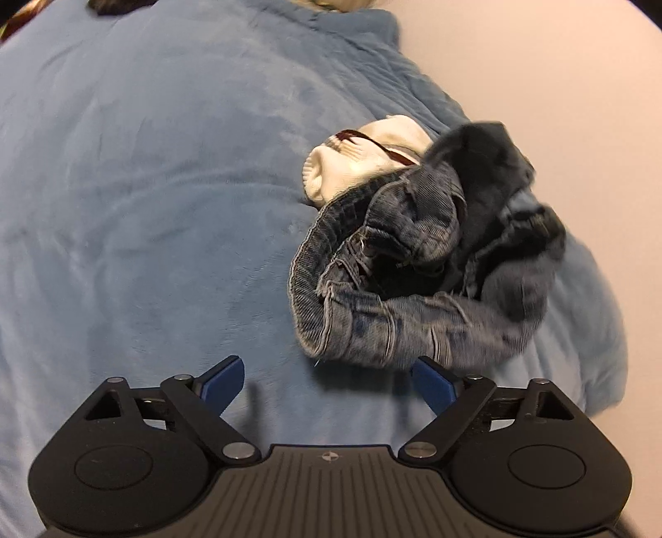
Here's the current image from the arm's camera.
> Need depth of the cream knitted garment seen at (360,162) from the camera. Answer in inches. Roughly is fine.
10 in
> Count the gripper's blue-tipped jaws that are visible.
There are two blue-tipped jaws.
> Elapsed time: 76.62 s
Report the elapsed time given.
76.62 s
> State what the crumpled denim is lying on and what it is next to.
The denim is lying on the blue blanket, next to a cream-coloured garment.
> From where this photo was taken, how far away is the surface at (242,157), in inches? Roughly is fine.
10 in
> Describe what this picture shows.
A two-jawed gripper is held over a soft blue blanket on which a crumpled piece of denim clothing and a cream-coloured garment are lying.
